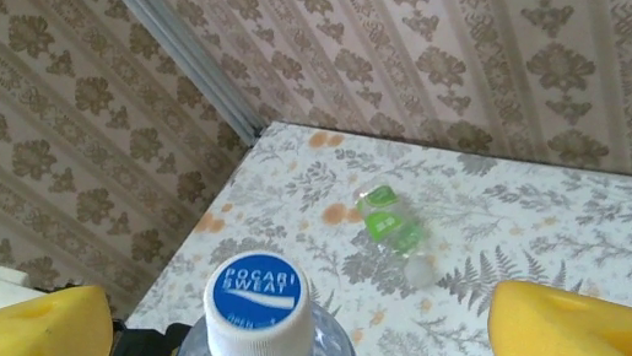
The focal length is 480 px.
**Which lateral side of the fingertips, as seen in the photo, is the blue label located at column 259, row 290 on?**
left

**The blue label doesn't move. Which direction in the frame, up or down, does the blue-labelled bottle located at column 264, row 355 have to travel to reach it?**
up

